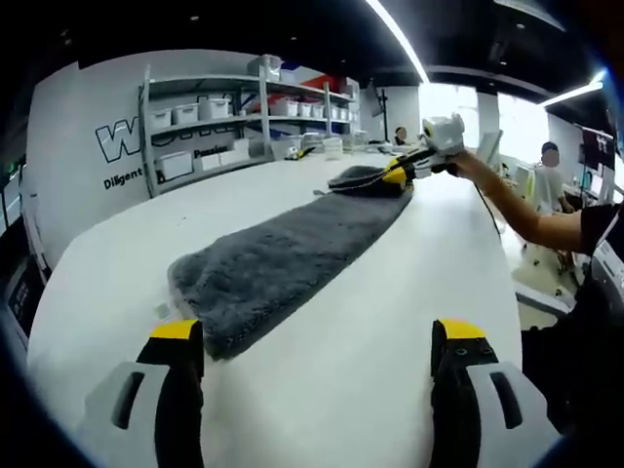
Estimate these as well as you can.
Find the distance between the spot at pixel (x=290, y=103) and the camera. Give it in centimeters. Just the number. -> 271.4
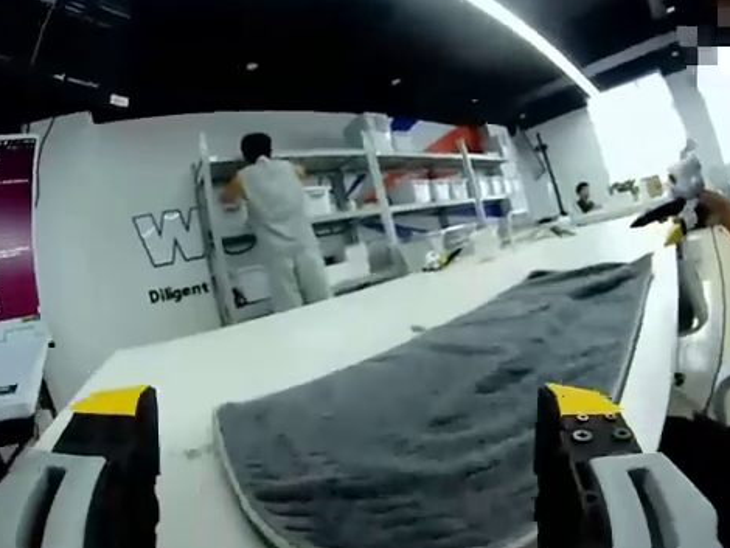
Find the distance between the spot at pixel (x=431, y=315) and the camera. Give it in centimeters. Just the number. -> 64.5
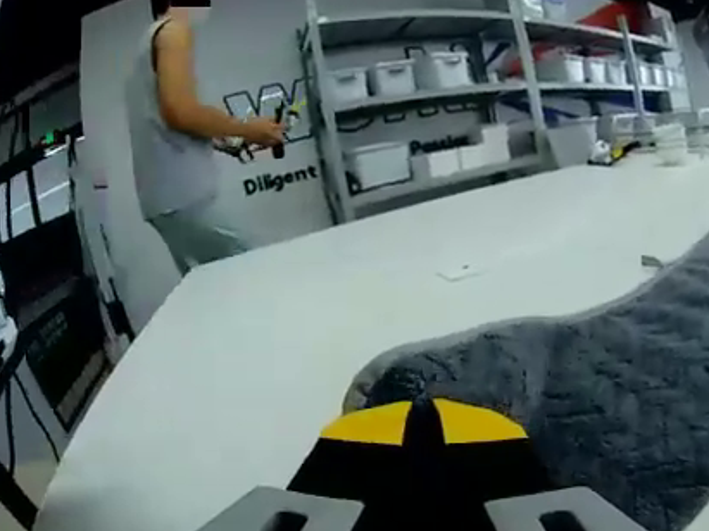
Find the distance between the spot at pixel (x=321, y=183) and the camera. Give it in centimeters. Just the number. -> 264.2
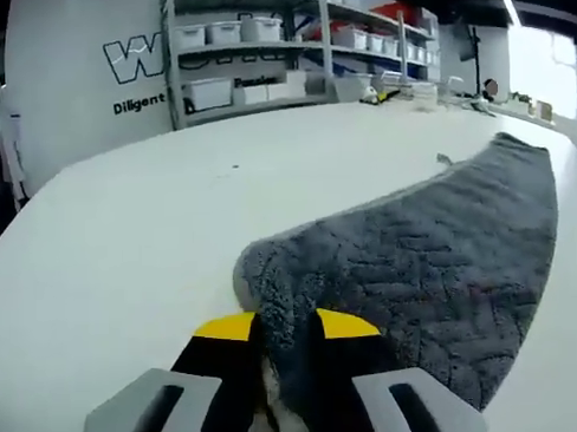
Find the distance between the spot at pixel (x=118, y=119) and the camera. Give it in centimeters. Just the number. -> 186.2
